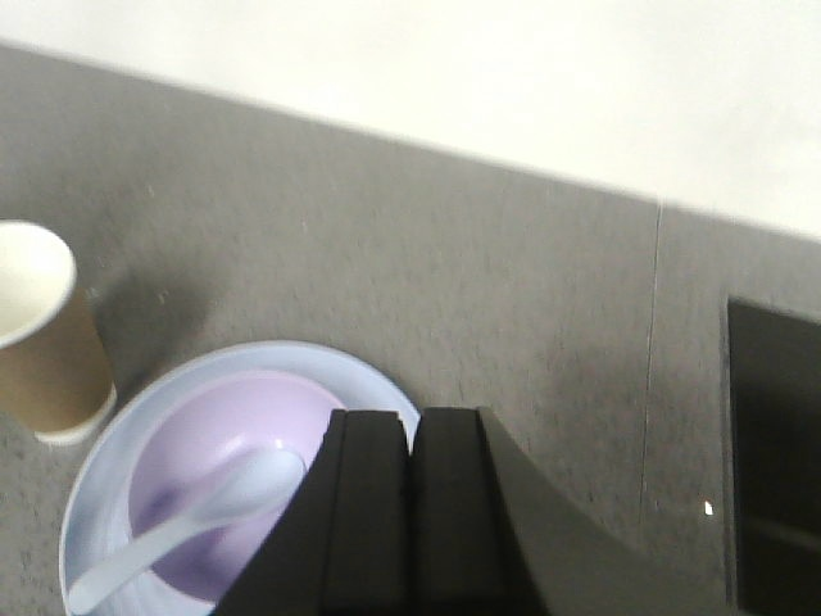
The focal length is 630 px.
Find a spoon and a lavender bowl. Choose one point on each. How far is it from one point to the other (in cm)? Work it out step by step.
Spoon: pixel (263, 481), depth ~ 41.1 cm
Lavender bowl: pixel (246, 411), depth ~ 41.3 cm
Offset in the image plane ~ 4.7 cm
Depth offset = 41.3 - 41.1 = 0.2 cm
Distance = sqrt(offset in the image plane**2 + depth offset**2) = sqrt(4.7**2 + 0.2**2) = 4.7 cm
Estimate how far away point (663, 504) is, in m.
0.43
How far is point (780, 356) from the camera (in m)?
0.51
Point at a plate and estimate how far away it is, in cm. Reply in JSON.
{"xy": [95, 522], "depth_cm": 38.4}
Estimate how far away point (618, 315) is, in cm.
53.1
